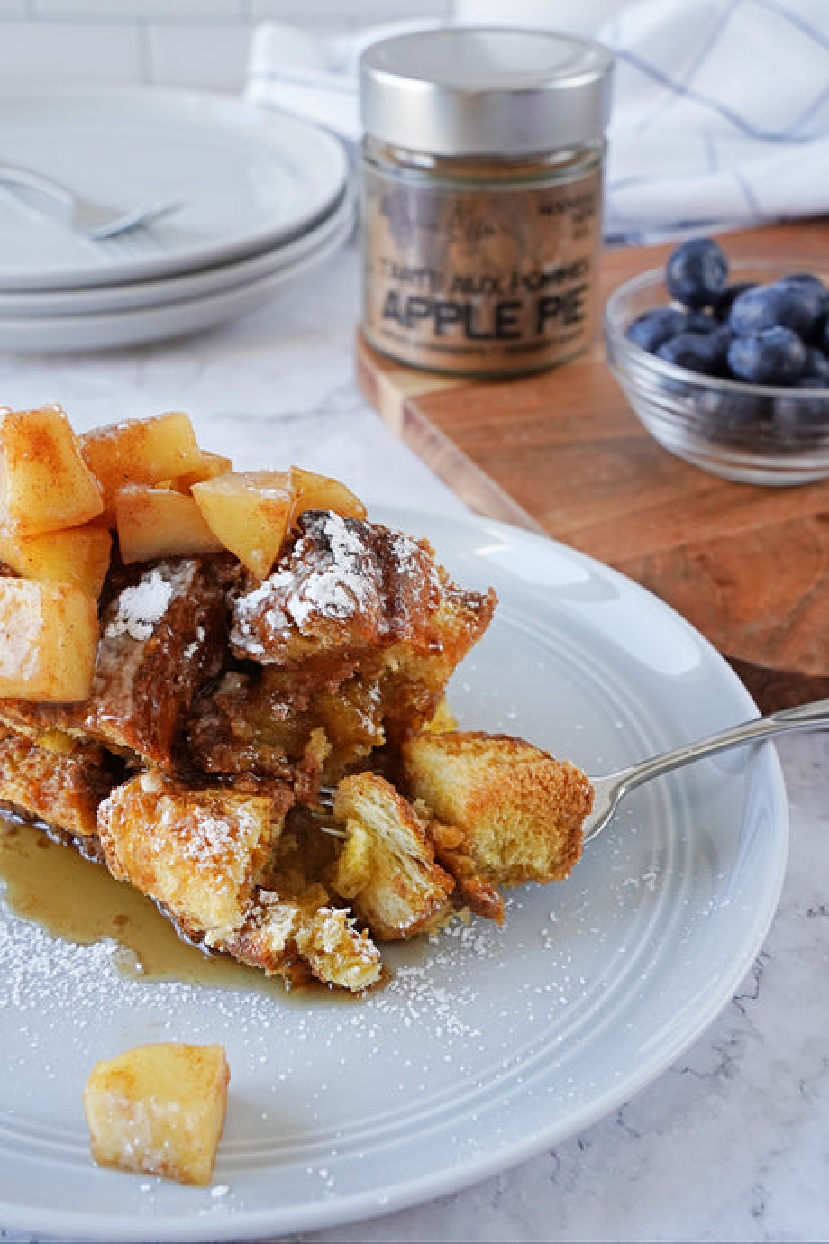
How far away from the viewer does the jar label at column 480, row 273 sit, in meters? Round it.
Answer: Depth: 0.48 meters.
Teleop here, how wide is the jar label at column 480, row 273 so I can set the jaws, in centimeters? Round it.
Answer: Close to 5 centimeters.
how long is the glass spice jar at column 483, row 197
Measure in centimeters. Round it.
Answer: It comes to about 8 centimeters.
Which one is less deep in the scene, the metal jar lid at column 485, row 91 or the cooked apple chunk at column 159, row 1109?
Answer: The cooked apple chunk is closest.
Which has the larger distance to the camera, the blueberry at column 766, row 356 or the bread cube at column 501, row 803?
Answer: The blueberry sits farther back.
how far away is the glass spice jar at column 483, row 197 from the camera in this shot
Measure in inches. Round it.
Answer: Somewhere near 18 inches.
